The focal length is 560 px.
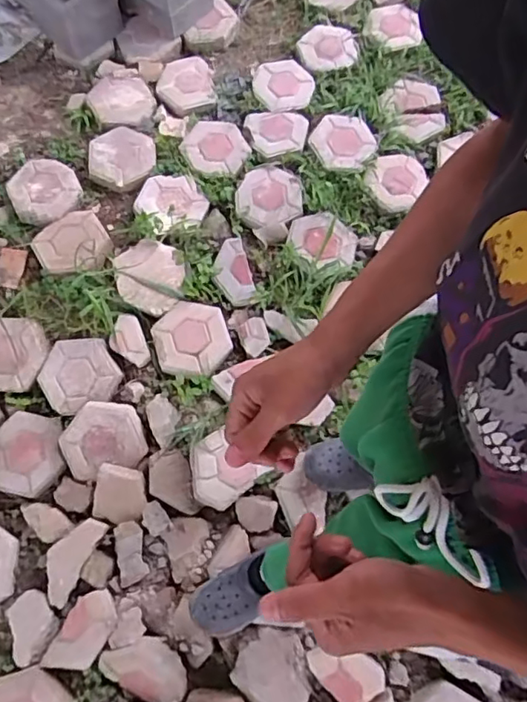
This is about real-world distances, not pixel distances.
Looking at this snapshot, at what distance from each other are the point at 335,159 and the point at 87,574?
1313mm

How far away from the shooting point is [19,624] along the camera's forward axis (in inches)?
52.39

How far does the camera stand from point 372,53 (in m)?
1.79

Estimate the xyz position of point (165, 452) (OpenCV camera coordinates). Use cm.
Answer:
(-24.3, 24.1, 140.3)

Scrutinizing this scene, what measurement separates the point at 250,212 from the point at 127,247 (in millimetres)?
372

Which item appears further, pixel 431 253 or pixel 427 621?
pixel 431 253

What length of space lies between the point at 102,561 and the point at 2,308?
706 mm

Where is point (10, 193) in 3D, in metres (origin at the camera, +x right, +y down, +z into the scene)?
(-0.718, -0.449, 1.515)

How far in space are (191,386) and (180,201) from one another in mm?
540

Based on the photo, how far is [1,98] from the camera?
5.474 feet

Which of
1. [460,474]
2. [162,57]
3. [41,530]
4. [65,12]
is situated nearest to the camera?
[460,474]

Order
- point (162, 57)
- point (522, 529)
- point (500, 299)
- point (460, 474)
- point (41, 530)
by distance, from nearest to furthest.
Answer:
point (500, 299) < point (522, 529) < point (460, 474) < point (41, 530) < point (162, 57)

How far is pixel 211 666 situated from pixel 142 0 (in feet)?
6.14

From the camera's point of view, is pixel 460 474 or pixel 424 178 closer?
pixel 460 474

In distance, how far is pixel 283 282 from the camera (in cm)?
154.0

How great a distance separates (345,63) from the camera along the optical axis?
1.79 metres

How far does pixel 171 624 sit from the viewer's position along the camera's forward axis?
1.35m

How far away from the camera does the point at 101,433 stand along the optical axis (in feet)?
4.62

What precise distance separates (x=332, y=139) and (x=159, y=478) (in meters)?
1.11

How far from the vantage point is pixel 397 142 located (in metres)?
1.70

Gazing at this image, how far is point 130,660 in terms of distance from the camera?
4.312 ft

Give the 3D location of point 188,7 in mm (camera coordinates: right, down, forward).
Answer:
(-241, -1113, 1691)
